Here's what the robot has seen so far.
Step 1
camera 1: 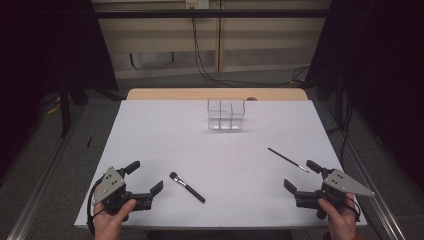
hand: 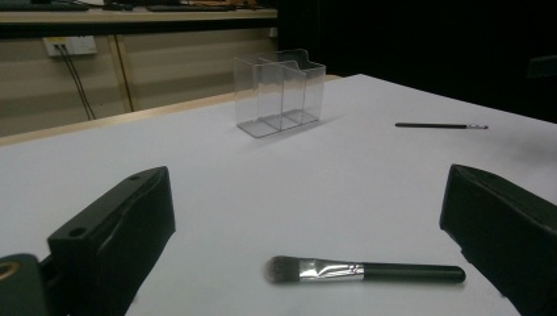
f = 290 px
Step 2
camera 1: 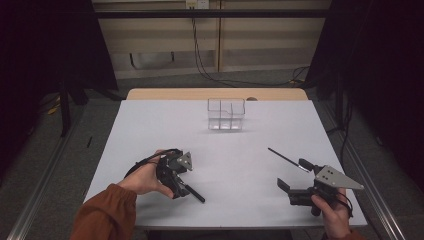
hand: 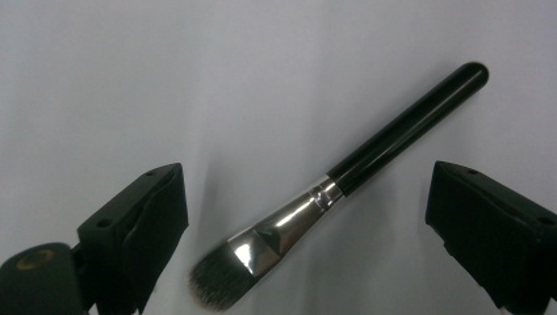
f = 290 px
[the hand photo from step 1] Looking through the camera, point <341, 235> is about 24.1 cm away.
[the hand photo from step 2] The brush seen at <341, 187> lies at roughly 10.6 cm from the camera.
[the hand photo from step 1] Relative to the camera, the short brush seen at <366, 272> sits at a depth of 20.5 cm.
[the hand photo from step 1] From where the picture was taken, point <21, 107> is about 114.0 cm away.
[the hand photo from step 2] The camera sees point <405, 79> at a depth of 11.9 cm.
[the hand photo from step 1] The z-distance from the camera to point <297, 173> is 32.5 cm.
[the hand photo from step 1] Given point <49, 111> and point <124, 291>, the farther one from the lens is point <49, 111>.
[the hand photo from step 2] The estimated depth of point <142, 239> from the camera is 6.6 cm.
